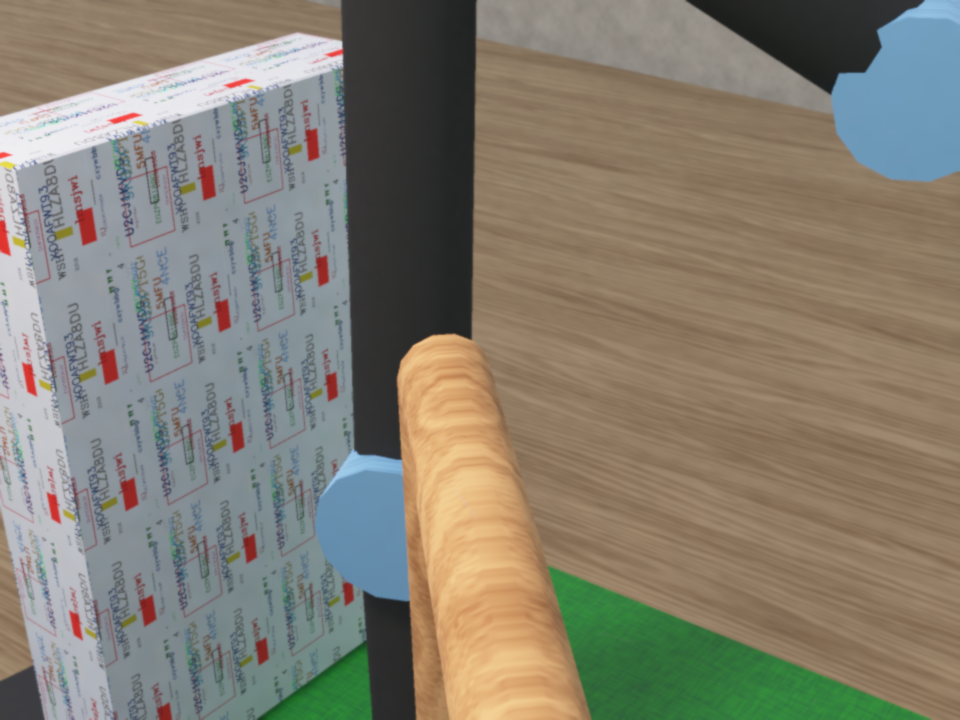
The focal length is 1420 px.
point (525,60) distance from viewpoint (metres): 4.1
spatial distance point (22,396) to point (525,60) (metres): 3.7
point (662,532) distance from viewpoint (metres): 1.9
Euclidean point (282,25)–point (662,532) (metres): 3.1
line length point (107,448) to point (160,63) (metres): 3.8
